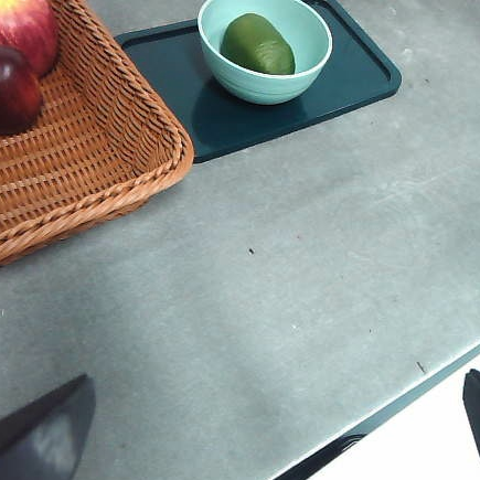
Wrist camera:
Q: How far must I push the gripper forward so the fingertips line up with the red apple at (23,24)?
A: About 12.5 inches
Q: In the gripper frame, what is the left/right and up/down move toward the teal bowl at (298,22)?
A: 0.6 inches right, 4.7 inches up
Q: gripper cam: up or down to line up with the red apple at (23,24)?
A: Up
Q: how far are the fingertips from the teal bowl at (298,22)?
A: About 17.5 inches
